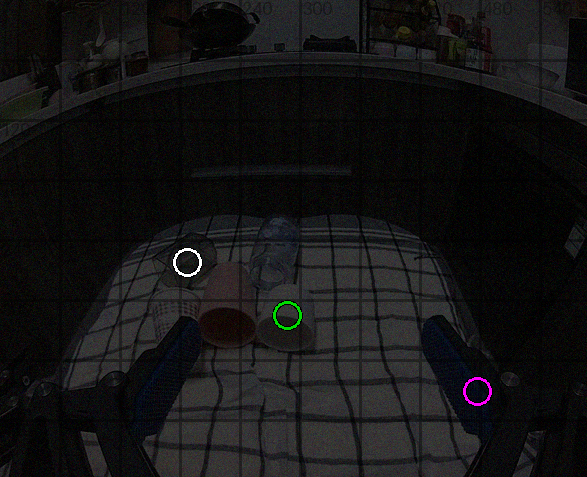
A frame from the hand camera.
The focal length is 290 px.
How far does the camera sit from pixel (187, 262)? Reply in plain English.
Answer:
The range from the camera to pixel (187, 262) is 18 in.
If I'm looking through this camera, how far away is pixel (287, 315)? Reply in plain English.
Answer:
From the viewpoint of this photo, pixel (287, 315) is 12 in away.
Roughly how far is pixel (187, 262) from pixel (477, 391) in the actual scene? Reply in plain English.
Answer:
Taking depth into account, pixel (187, 262) and pixel (477, 391) are 18 in apart.
